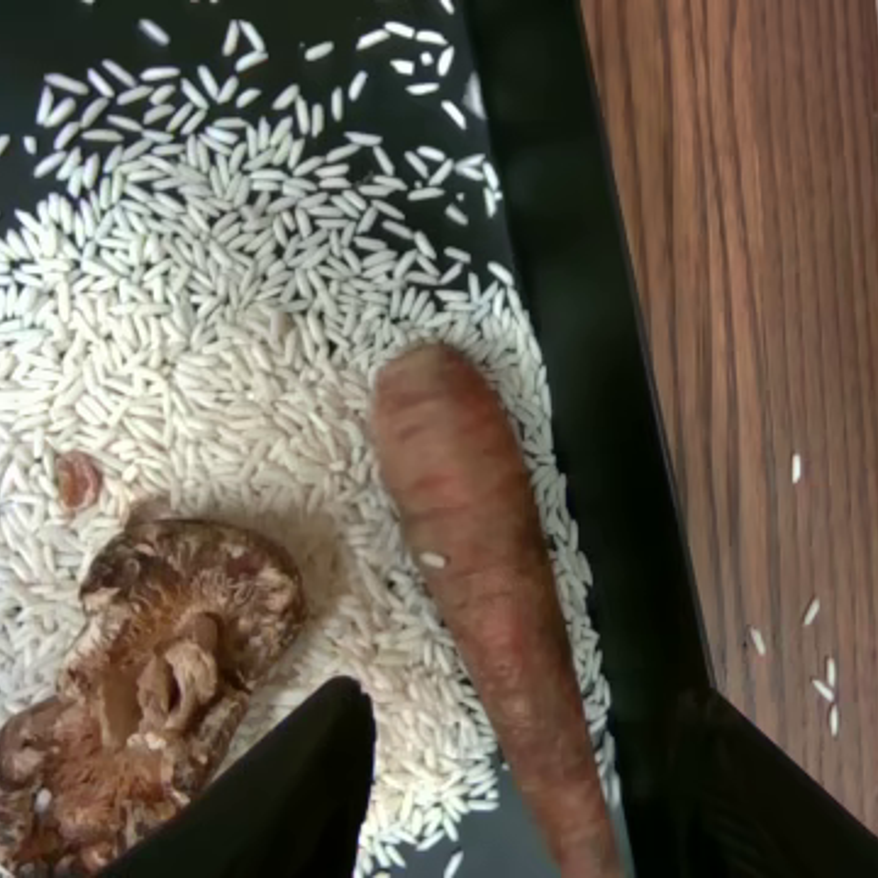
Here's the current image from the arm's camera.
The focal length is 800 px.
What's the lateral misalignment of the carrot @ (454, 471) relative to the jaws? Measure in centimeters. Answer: left by 1.2 cm
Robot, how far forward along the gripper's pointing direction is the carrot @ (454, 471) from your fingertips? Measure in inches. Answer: about 2.4 in
